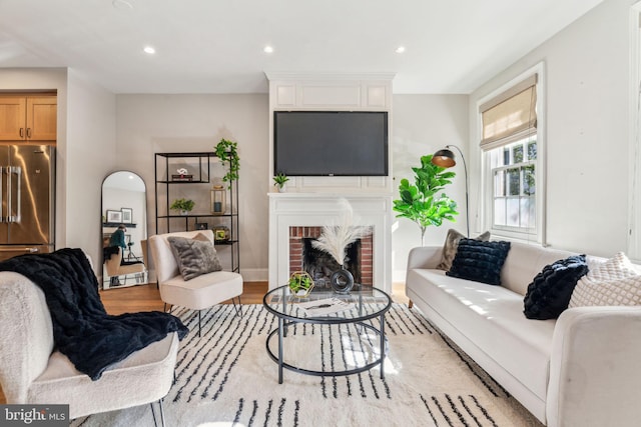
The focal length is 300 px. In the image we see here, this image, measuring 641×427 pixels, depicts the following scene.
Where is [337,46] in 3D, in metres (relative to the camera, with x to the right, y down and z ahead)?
(0.16, -1.65, 3.01)

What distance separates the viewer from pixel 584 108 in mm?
2469

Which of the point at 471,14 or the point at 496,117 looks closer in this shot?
the point at 471,14

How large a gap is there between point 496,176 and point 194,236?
145 inches

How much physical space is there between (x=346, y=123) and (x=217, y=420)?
3.13 m

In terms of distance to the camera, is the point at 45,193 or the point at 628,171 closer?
the point at 628,171

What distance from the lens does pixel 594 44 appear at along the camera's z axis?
2.38 m

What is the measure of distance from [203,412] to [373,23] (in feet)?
10.1

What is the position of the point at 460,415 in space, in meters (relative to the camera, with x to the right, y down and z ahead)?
(0.72, 1.04, 1.56)

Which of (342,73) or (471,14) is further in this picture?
(342,73)

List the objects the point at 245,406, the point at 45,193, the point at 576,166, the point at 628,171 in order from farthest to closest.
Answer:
1. the point at 45,193
2. the point at 576,166
3. the point at 628,171
4. the point at 245,406

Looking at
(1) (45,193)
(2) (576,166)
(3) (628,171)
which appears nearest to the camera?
(3) (628,171)

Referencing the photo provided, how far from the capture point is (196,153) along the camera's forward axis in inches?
158

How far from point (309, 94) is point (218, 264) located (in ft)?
7.29

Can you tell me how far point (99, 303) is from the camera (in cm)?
166

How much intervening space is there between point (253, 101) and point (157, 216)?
2.04 meters

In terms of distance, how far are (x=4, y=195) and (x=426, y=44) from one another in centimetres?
469

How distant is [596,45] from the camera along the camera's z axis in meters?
2.37

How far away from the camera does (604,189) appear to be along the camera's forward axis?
2.31 metres

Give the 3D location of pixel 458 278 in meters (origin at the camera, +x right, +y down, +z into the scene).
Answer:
(1.20, 0.57, 2.65)

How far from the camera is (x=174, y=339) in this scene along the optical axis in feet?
5.05

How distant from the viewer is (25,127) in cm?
355

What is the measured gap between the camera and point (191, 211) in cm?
425
